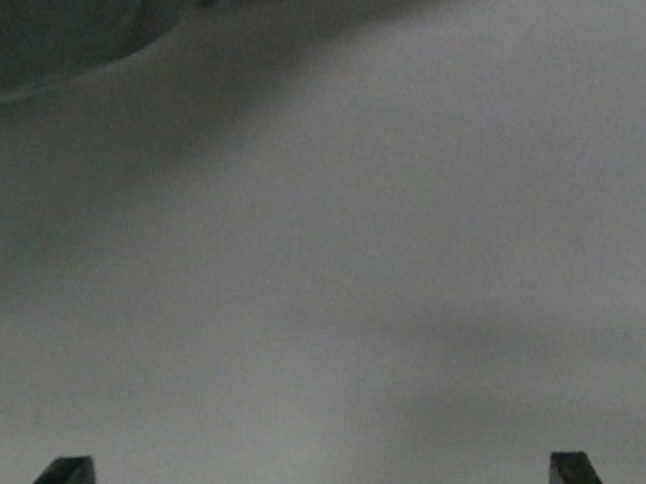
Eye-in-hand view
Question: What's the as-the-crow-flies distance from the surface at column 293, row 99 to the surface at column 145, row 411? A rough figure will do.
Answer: 29 centimeters

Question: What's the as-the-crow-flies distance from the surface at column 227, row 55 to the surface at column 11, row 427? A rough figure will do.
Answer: 36 centimeters

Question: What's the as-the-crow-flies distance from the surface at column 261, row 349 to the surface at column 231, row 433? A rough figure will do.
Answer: 8 centimeters

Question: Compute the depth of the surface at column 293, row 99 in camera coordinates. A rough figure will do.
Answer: 54 centimeters

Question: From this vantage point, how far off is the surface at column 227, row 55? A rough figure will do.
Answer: 53 centimeters

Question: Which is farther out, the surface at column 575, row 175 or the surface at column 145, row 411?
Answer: the surface at column 145, row 411

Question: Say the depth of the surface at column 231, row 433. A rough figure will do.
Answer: 65 centimeters

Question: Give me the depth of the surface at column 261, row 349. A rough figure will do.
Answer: 62 centimeters

